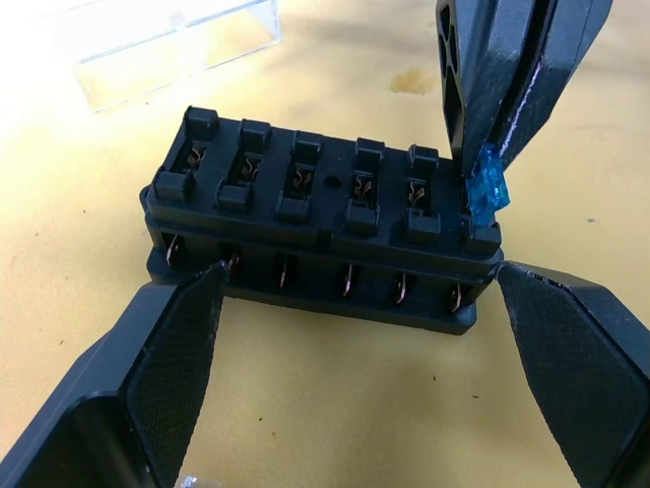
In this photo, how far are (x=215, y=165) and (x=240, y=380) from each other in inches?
2.38

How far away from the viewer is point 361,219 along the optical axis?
10.0 cm

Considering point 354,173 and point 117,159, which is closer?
point 354,173

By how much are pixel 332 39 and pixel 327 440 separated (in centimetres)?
17.9

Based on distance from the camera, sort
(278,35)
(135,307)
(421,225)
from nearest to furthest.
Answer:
(135,307), (421,225), (278,35)

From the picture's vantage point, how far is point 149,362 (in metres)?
0.061

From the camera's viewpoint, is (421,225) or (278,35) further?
(278,35)

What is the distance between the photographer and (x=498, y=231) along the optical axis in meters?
0.100

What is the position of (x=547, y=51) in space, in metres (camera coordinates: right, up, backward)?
(0.047, 0.041, -0.084)

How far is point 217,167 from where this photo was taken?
11.2 cm

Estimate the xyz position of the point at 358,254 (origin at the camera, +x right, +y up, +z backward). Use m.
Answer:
(0.008, -0.003, -0.105)

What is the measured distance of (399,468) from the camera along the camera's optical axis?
10.1cm

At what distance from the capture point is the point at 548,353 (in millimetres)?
80

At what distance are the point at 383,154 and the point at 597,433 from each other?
0.080 m

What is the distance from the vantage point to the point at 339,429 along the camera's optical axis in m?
0.105

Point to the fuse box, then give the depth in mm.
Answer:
[325,219], 105 mm

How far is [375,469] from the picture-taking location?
0.100 m

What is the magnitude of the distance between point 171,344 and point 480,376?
0.286ft
